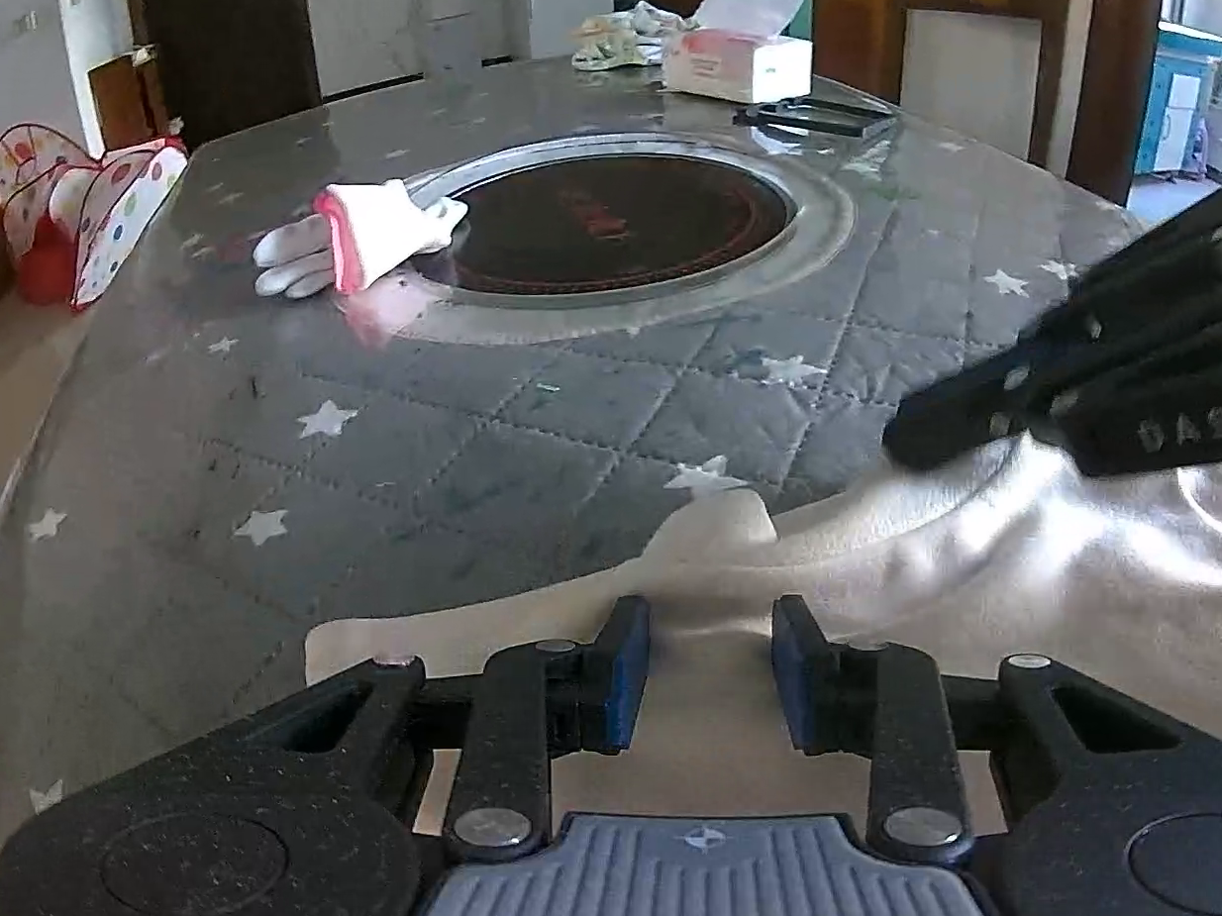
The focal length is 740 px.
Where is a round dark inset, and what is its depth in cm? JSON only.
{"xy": [579, 226], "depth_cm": 41.0}
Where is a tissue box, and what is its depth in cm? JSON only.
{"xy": [705, 60], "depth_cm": 61.9}
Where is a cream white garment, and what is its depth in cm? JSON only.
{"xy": [1168, 588], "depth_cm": 16.6}
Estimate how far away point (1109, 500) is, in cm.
19.3
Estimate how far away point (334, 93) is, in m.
3.553
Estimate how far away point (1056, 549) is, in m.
0.180
